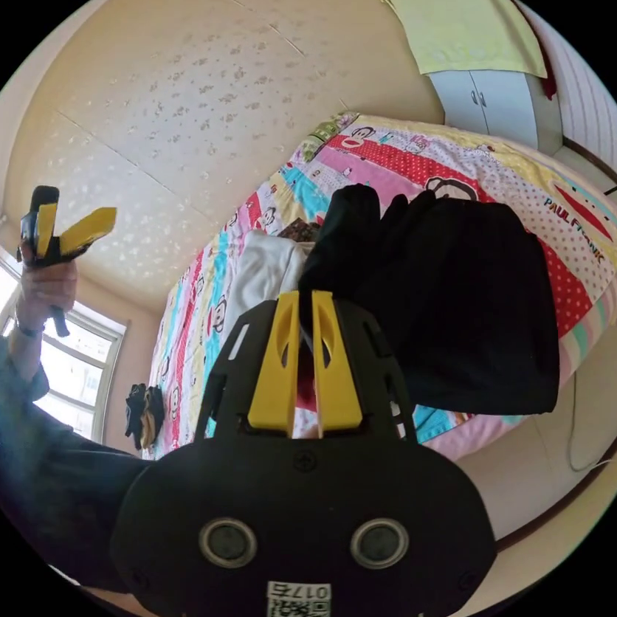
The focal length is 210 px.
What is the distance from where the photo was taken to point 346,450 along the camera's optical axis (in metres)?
0.05

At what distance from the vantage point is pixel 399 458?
4.5 cm

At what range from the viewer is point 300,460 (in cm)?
4.7

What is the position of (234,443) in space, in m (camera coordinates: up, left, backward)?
(-0.038, 0.020, -0.049)

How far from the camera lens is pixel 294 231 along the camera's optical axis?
1.615ft

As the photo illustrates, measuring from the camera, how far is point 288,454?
0.05m

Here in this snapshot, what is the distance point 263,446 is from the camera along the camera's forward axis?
49mm

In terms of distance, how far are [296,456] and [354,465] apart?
16 mm

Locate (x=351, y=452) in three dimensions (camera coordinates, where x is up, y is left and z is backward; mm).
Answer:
(-39, -12, -48)

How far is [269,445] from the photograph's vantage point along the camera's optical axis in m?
0.05

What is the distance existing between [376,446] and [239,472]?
3.7 cm

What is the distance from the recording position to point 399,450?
4.7 cm

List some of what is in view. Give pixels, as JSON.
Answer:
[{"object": "pants", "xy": [452, 308]}]
